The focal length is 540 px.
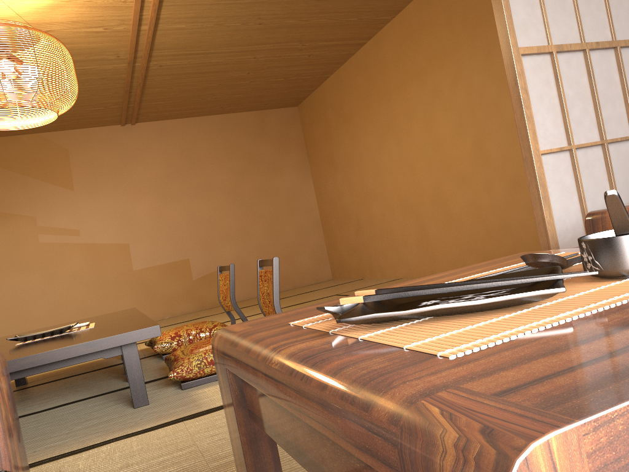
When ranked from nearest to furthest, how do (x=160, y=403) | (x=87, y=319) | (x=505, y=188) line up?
(x=160, y=403) → (x=87, y=319) → (x=505, y=188)

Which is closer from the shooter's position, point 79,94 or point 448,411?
point 448,411

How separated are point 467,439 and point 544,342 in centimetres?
13

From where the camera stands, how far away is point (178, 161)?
7.05m

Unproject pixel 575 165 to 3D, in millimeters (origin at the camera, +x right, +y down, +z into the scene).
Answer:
(768, -240, 1600)

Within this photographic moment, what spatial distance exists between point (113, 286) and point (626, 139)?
20.0 ft

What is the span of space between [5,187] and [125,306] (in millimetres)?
1934

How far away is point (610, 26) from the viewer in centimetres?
170

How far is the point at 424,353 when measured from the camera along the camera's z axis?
35 cm

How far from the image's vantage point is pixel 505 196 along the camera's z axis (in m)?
4.24

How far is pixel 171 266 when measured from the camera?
6935mm

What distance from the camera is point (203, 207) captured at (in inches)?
281

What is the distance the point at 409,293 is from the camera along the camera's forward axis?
19.4 inches

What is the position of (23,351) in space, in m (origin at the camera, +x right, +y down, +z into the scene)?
(-1.32, 0.48, 2.47)

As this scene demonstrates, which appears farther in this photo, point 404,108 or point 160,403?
point 404,108

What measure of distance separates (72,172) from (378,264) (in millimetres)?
3845

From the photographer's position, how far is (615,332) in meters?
0.31

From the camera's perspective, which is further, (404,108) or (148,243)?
(148,243)

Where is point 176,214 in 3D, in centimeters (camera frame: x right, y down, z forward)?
(-177, -42, 700)

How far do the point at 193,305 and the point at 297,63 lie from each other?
326cm

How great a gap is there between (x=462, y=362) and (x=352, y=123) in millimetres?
6188

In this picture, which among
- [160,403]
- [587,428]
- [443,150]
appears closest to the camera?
[587,428]

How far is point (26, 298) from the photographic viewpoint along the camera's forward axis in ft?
20.7
